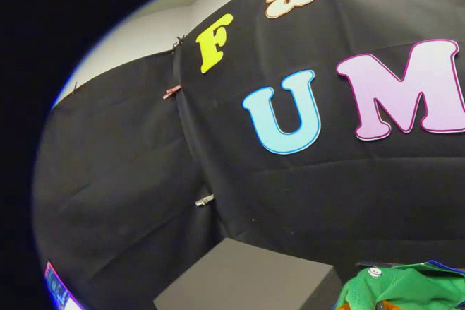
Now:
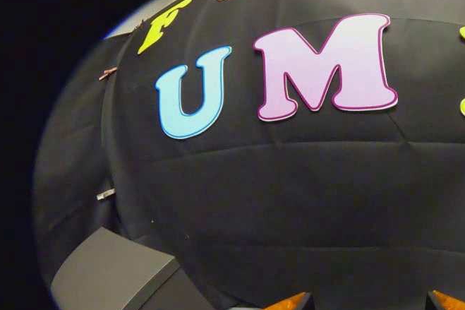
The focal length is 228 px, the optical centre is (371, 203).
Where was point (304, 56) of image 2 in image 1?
[389, 83]
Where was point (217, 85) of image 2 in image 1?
[311, 107]
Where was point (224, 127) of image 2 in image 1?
[323, 144]
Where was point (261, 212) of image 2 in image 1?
[365, 215]
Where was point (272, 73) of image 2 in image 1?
[362, 98]
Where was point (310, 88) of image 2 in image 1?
[400, 113]
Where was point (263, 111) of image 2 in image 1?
[360, 132]
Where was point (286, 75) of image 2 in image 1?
[375, 100]
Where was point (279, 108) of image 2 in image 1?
[374, 129]
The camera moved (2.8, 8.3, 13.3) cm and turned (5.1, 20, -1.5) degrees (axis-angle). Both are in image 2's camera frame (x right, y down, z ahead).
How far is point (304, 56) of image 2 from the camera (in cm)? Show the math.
Match in image 1: (389, 83)
Lens distortion: too large to triangulate
Depth ≈ 42.8 cm
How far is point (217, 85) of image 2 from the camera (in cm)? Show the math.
Match in image 1: (311, 107)
Lens distortion: too large to triangulate
Depth ≈ 44.6 cm
